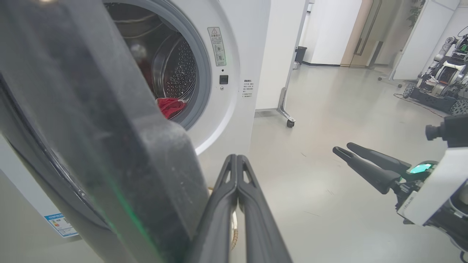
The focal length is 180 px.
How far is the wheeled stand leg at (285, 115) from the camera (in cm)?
129.8
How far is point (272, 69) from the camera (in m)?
1.115
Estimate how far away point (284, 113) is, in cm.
123.7
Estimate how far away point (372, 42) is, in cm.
294.9
